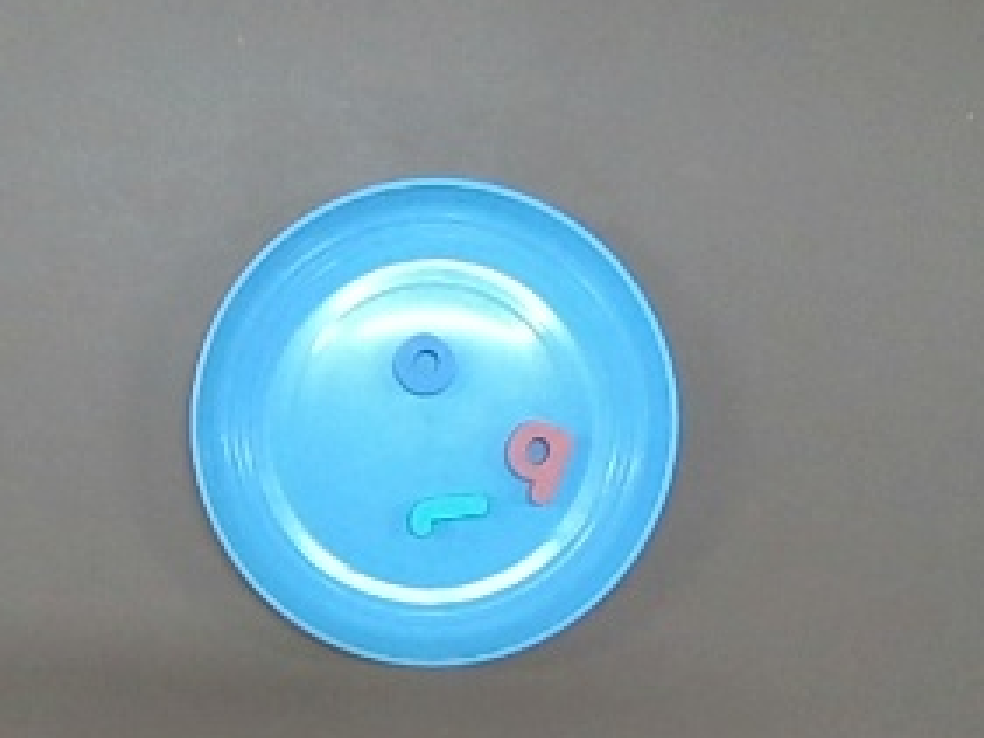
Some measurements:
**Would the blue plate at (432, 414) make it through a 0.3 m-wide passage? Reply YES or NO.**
YES.

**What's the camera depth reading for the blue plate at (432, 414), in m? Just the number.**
0.570

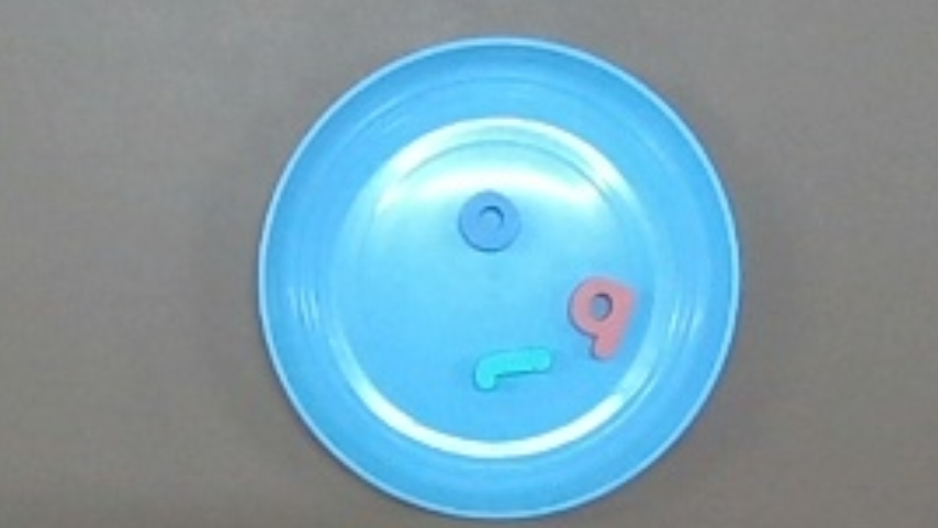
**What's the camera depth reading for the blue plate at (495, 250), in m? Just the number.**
0.576

